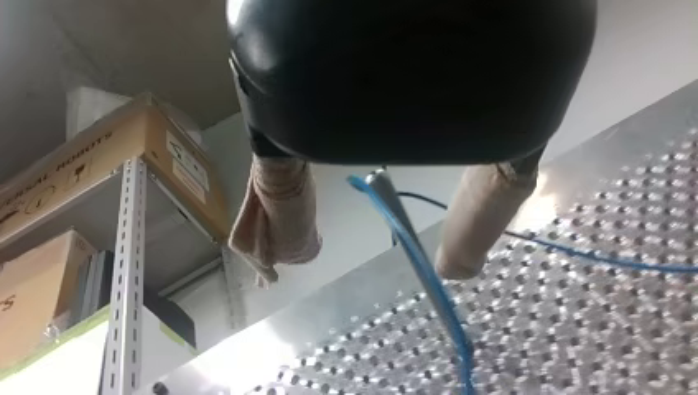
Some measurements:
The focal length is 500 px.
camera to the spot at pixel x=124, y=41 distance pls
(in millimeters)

Somewhere near 2030 millimeters.

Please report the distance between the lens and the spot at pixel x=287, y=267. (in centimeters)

About 151.6 centimeters.

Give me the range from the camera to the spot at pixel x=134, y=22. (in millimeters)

I'd estimate 2008 millimeters.

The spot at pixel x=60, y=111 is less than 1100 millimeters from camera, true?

no

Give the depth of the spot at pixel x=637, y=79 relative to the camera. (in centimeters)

About 131.1 centimeters.

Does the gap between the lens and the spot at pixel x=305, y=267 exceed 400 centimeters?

no

